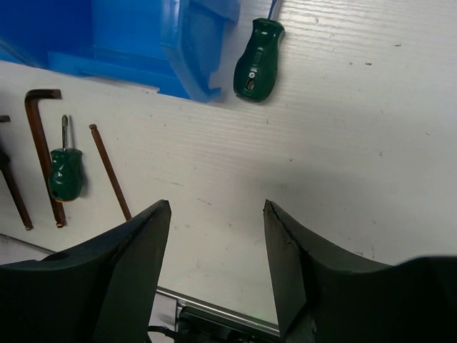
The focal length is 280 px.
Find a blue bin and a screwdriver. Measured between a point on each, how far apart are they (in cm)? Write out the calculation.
Blue bin: pixel (162, 44), depth ≈ 14.0 cm
Screwdriver: pixel (66, 179), depth ≈ 30.8 cm
Offset across the image ≈ 16.3 cm
Depth offset = 30.8 - 14.0 = 16.8 cm
Distance = √(offset across the image² + depth offset²) = √(16.3² + 16.8²) = 23.4 cm
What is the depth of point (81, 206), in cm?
35.3
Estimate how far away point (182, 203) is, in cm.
30.9
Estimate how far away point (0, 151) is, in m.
0.346
